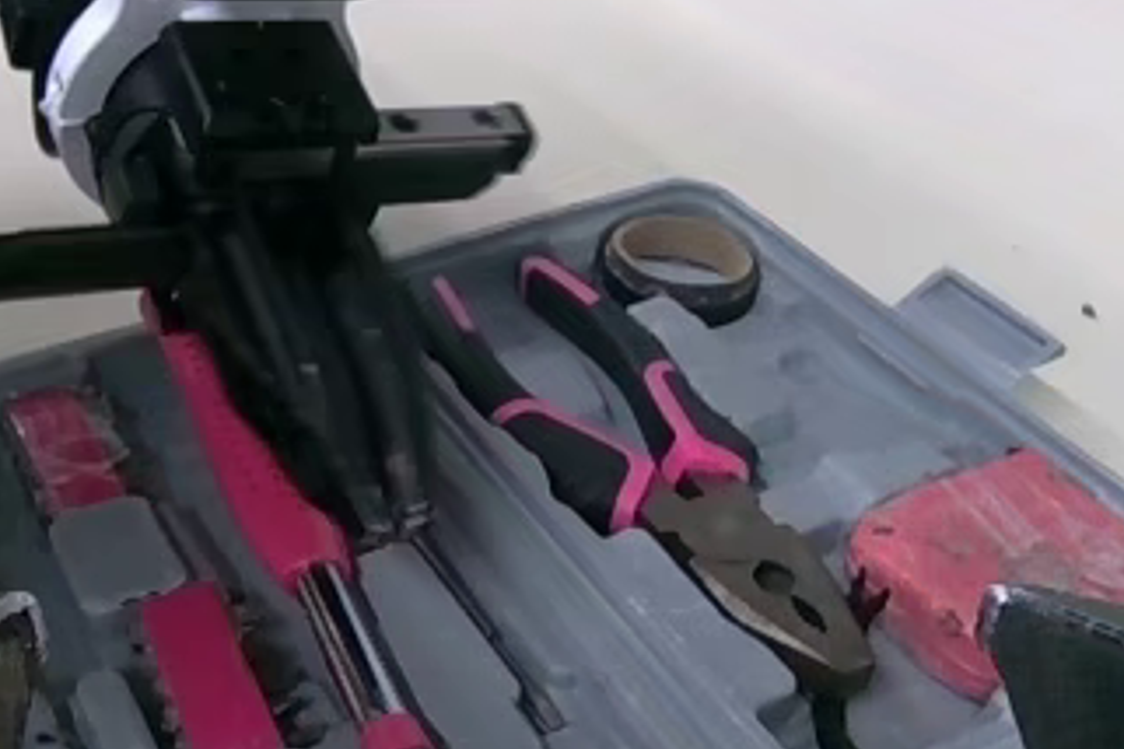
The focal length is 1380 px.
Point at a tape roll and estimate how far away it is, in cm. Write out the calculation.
Location: (681, 257)
Edges: (604, 235), (757, 284)
Span in pixels = sqrt((757 - 604)^2 + (284 - 235)^2) = 161 px
Real span ≈ 4.2 cm
Depth = focal length * real span / span in pixels = 1380 * 4.2 / 161 = 36.0 cm
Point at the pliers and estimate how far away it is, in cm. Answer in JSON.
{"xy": [667, 467], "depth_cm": 30.1}
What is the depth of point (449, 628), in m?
0.277
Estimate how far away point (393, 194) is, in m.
0.274
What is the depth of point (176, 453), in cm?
31.5
